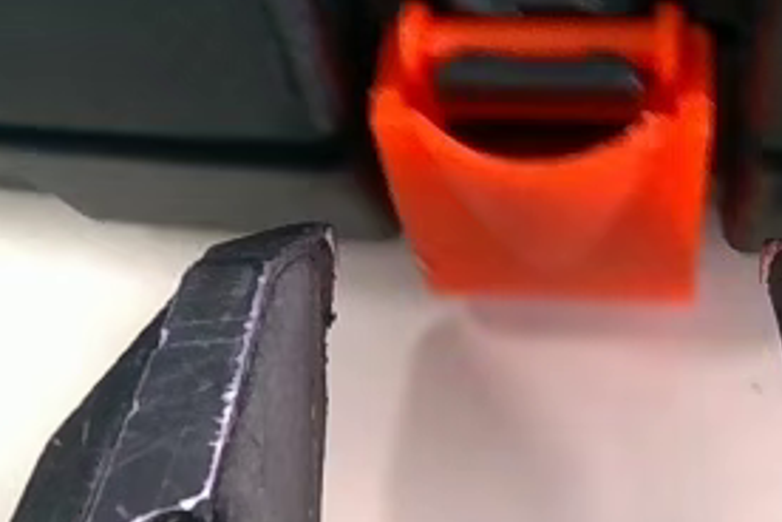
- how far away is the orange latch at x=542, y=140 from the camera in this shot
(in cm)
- About 9.1 centimeters from the camera.
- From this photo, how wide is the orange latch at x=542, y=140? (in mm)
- About 26 millimeters across.
